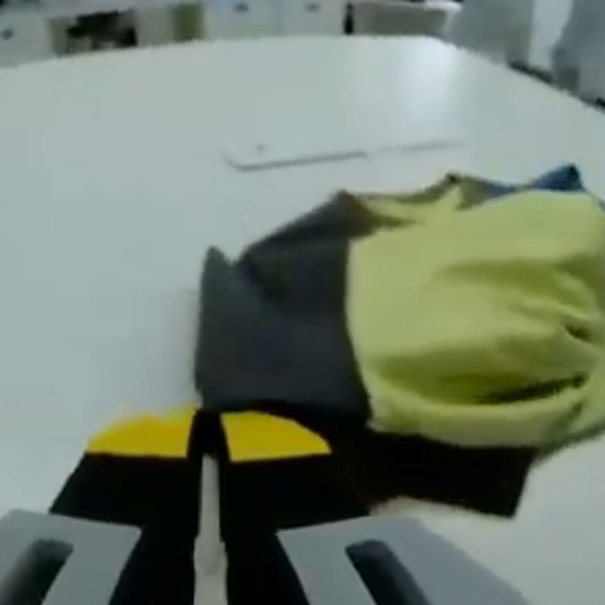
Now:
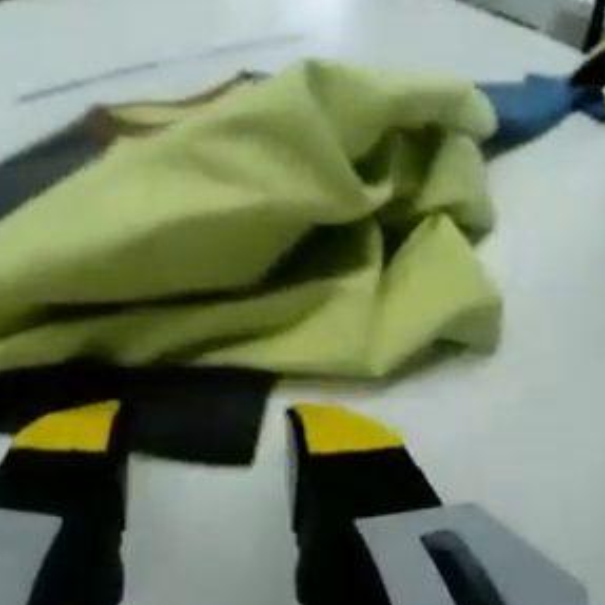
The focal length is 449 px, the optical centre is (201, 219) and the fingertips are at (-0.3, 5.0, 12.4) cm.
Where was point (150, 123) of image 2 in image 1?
[399, 218]
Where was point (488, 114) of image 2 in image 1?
out of view
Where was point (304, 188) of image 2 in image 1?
[569, 300]
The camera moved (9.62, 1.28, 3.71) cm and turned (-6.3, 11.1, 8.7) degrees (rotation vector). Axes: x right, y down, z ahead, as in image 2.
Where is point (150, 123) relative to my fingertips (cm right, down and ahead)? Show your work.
In image 1: (399, 218)
Lens distortion: too large to triangulate
Depth by eye ≈ 27.1 cm
Right of the camera = (x - centre x) × depth / focal length = (150 - 201) × 27.1 / 449 = -3.1 cm
Down from the camera = (y - centre y) × depth / focal length = (123 - 219) × 27.1 / 449 = -5.8 cm
Offset = (right, down, depth) - fingertips = (-3.1, -5.8, 27.1) - (-0.3, 5.0, 12.4) = (-2.8, -10.8, 14.7) cm
If I closed now, would that point be between the fingertips? no
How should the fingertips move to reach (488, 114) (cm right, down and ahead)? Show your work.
In image 1: out of view, so can't triangulate
Depth by eye ≈ 21.7 cm
Right of the camera ≈ 16.6 cm
Down from the camera ≈ -6.1 cm
Offset = (right, down, depth) - fingertips = (16.6, -6.1, 21.7) - (-0.3, 5.0, 12.4) = (16.9, -11.1, 9.3) cm
If I closed now, would that point be between the fingertips? no
